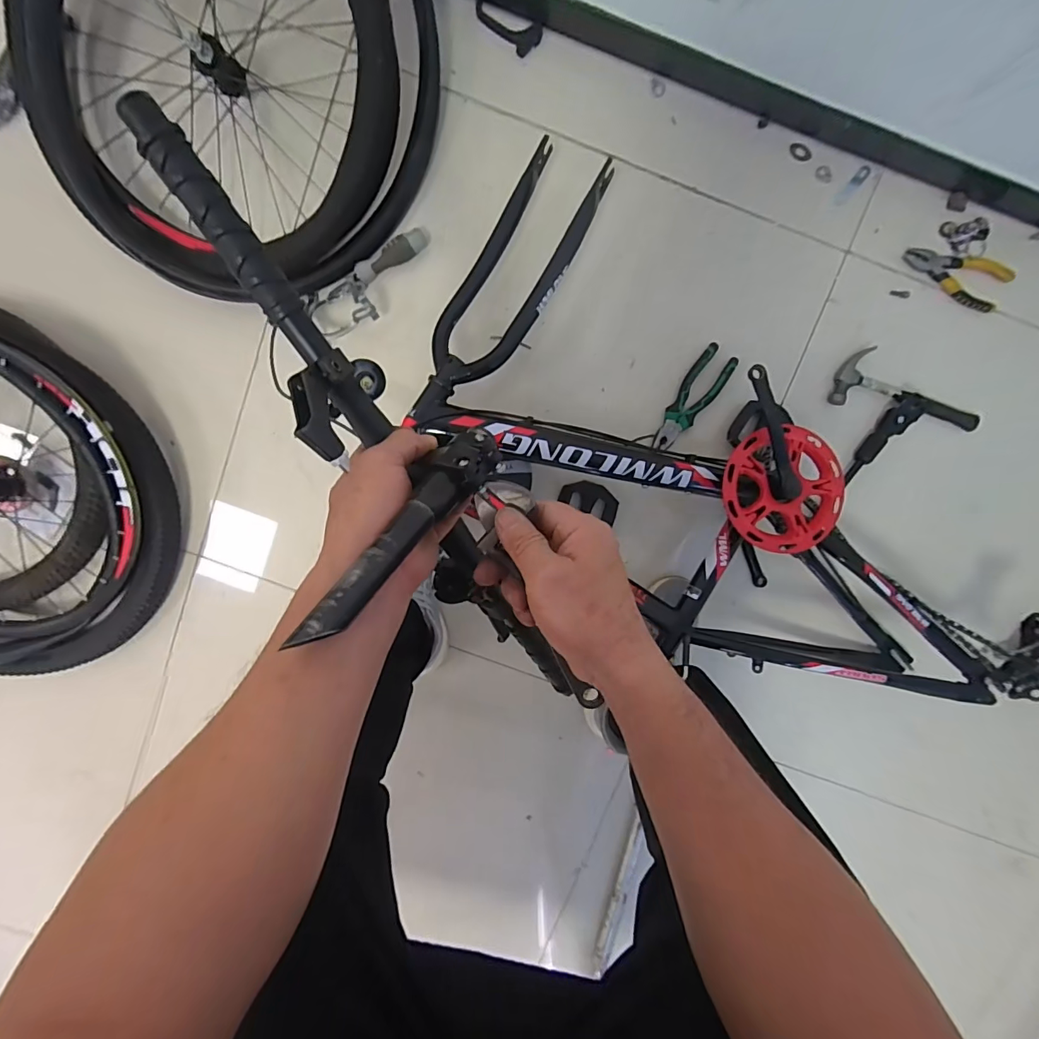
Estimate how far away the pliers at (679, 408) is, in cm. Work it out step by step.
Edge pixels: (732, 357), (664, 450)
Real size parallel to the image plane ≈ 17.7 cm
Size in the image = √((732 - 664)² + (450 - 357)²) = 115 px
Focal length ≈ 460 px
Distance from the camera = focal length × real size / size in the image = 460 × 17.7 / 115 = 70.8 cm
